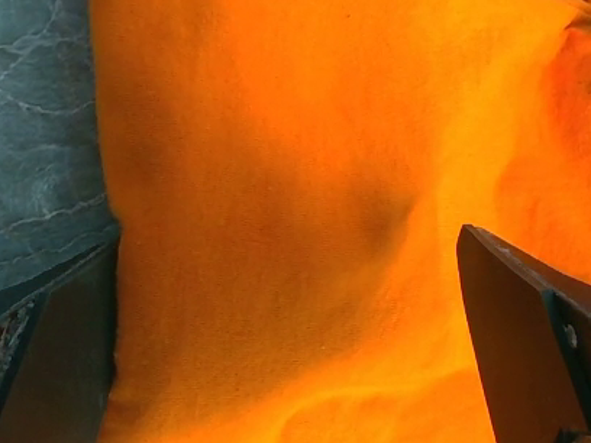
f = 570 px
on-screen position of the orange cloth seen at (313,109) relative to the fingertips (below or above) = Above
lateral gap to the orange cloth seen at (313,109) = Right: 0.5 cm
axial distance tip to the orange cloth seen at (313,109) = 3.6 cm
